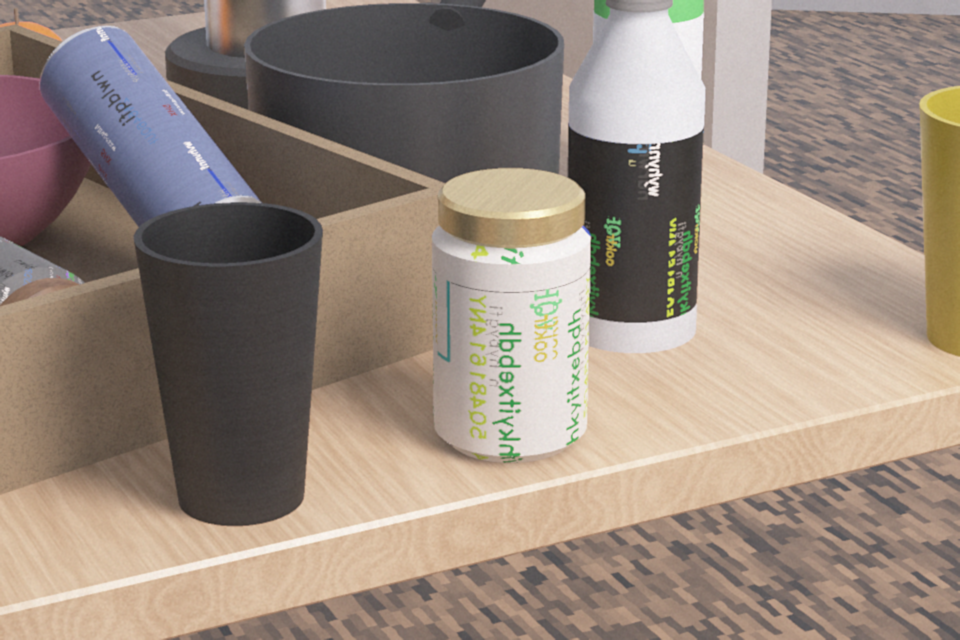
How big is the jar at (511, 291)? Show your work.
Actual size ≈ 12.1 cm
Edge pixels: (511, 168), (511, 462)
Size in pixels = 462 − 168 = 294 px
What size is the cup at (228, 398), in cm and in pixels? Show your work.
Actual size ≈ 12.6 cm
Edge pixels: (228, 202), (228, 525)
Size in pixels = 525 − 202 = 323 px
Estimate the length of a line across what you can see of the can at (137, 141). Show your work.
Actual size ≈ 5.2 cm
Edge pixels: (98, 172), (183, 105)
Size in pixels = √((183 − 98)² + (172 − 105)²) = 108 px
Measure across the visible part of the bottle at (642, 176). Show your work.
Actual size ≈ 6.1 cm
Edge pixels: (567, 175), (701, 177)
Size in pixels = √((701 − 567)² + (177 − 175)²) = 134 px
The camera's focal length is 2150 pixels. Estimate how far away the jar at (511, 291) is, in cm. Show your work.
Depth = focal length × actual size ÷ size in pixels = 2150 × 12.1 ÷ 294 = 88.5 cm
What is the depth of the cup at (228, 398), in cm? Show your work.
Depth = focal length × actual size ÷ size in pixels = 2150 × 12.6 ÷ 323 = 83.9 cm
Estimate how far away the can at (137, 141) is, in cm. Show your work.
Depth = focal length × actual size ÷ size in pixels = 2150 × 5.2 ÷ 108 = 103.5 cm
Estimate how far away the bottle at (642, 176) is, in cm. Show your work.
Depth = focal length × actual size ÷ size in pixels = 2150 × 6.1 ÷ 134 = 97.9 cm
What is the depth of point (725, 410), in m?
0.932
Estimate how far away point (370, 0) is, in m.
1.622
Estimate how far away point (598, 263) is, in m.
0.980
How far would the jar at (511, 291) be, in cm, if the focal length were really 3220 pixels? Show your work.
Depth = focal length × actual size ÷ size in pixels = 3220 × 12.1 ÷ 294 = 132.5 cm
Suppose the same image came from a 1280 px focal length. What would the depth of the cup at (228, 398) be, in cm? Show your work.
Depth = focal length × actual size ÷ size in pixels = 1280 × 12.6 ÷ 323 = 49.9 cm
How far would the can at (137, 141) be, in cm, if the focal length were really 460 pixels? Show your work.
Depth = focal length × actual size ÷ size in pixels = 460 × 5.2 ÷ 108 = 22.1 cm
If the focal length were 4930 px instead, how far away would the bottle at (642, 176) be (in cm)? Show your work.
Depth = focal length × actual size ÷ size in pixels = 4930 × 6.1 ÷ 134 = 224.4 cm
